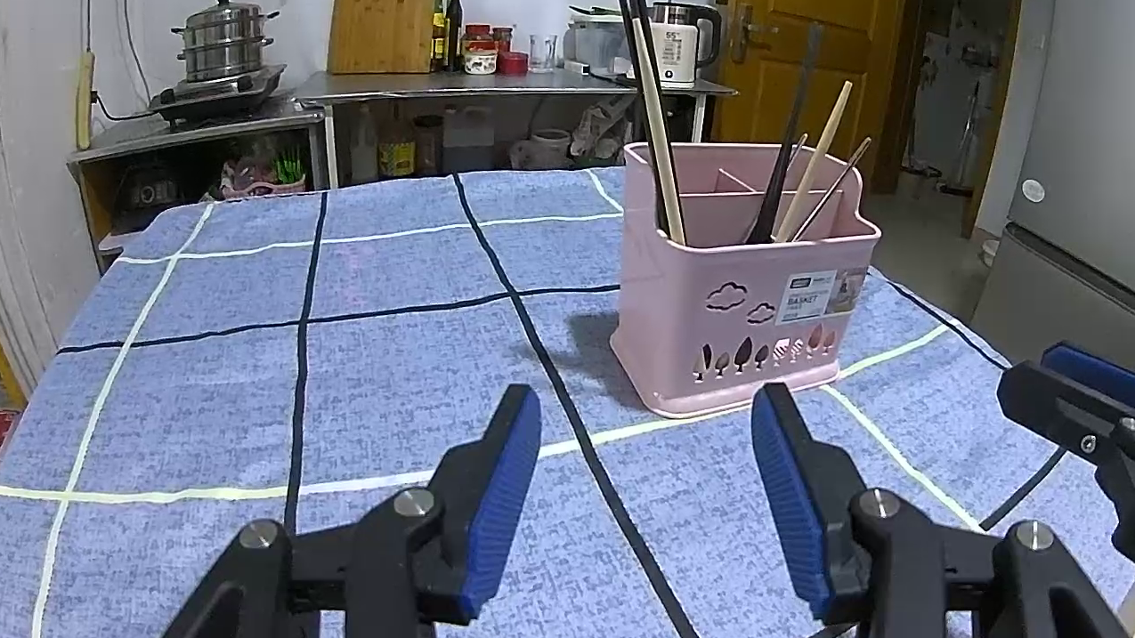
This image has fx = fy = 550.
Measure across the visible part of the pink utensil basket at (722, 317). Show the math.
True size ≈ 17.6 cm
Edge pixels: (736, 406), (756, 144)
Apparent size = √((756 - 736)² + (406 - 144)²) = 263 px
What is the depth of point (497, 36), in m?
1.558
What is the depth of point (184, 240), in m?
0.423
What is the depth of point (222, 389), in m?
0.265
